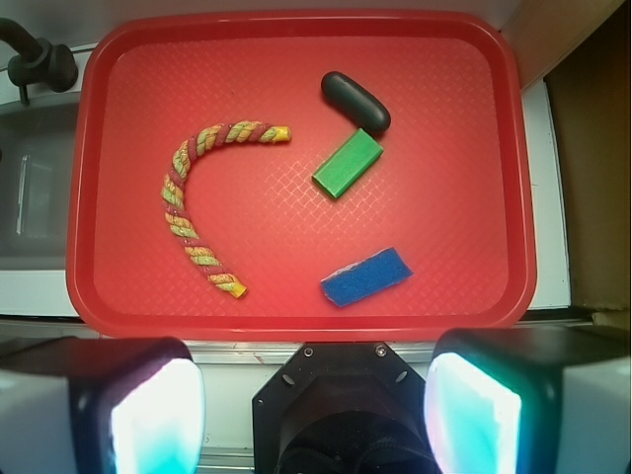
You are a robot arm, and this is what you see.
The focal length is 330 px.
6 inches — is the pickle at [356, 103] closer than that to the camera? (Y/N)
N

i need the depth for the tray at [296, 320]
About 10.8 inches

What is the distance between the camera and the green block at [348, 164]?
About 10.9 inches

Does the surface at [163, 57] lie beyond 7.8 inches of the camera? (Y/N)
Y

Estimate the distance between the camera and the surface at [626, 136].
About 8.5 inches

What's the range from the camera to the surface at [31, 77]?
About 11.4 inches

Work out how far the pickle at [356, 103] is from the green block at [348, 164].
About 2.1 inches

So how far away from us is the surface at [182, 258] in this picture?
About 11.3 inches

